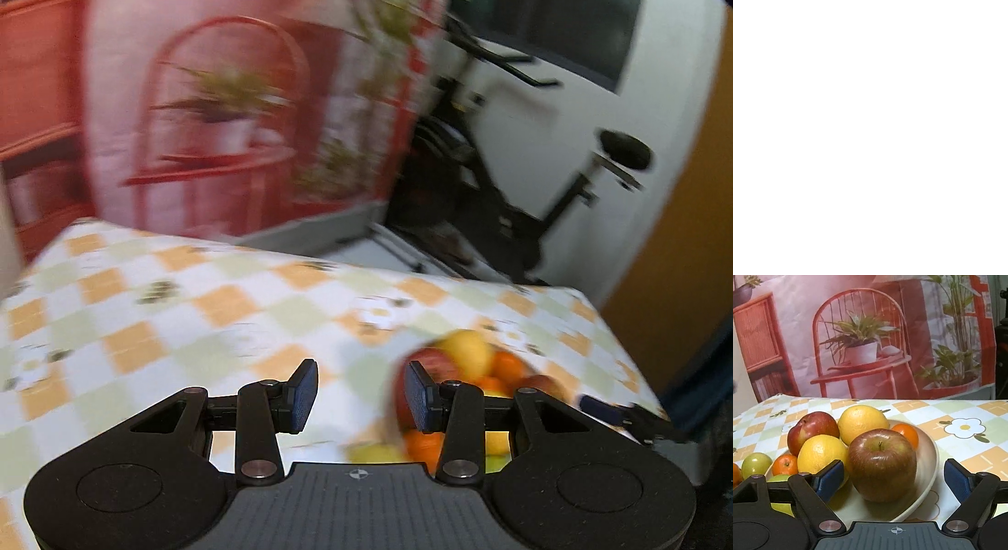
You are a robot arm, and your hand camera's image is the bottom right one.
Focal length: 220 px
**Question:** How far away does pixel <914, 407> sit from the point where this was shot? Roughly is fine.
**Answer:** 0.37 m

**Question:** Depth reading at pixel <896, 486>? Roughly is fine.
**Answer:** 0.15 m

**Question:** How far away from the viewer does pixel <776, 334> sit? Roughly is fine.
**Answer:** 0.81 m

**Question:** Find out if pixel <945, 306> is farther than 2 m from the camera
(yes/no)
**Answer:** No

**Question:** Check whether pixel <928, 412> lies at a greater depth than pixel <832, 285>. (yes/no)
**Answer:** No

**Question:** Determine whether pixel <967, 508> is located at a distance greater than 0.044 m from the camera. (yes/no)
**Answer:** Yes

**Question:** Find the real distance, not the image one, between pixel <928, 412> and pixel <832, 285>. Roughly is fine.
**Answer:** 0.73 m

